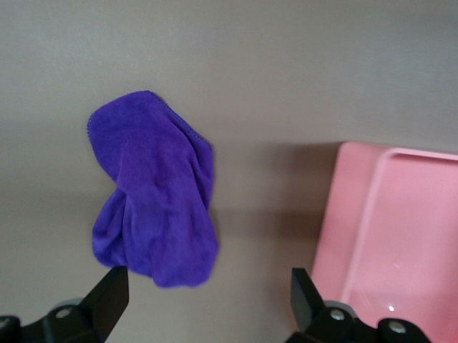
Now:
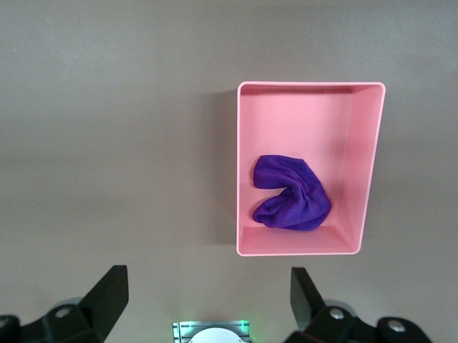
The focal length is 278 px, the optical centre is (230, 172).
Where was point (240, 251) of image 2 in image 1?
out of view
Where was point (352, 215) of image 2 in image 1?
out of view
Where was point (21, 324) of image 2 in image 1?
on the gripper
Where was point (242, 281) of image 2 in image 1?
out of view
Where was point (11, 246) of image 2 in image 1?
out of view
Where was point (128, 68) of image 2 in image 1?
[157, 86]
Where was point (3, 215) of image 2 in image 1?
out of view
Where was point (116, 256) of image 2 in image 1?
out of view
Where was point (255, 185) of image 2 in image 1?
hidden
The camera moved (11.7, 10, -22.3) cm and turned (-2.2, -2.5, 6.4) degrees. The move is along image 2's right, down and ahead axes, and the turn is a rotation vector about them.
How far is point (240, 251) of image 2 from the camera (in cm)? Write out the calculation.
Match in image 1: out of view, so can't triangulate
Depth by eye: about 53.2 cm
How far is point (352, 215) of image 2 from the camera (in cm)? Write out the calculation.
Match in image 1: out of view, so can't triangulate
Depth by eye: about 55.0 cm
